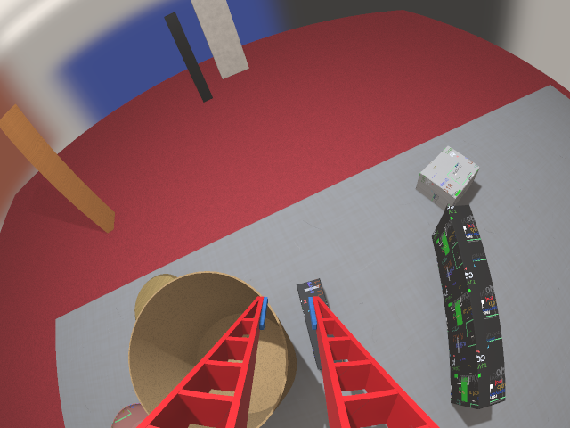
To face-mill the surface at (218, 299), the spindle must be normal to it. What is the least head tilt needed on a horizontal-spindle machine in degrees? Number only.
7
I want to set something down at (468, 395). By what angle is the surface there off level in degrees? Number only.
90
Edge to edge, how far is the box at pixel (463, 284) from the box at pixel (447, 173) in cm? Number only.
3.1
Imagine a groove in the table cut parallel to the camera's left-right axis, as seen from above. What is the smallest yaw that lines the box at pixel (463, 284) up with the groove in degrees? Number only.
86
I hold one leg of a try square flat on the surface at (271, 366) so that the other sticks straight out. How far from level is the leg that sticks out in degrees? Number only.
90
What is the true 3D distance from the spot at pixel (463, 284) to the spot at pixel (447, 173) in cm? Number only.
15.8
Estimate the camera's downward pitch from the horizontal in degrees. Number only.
54
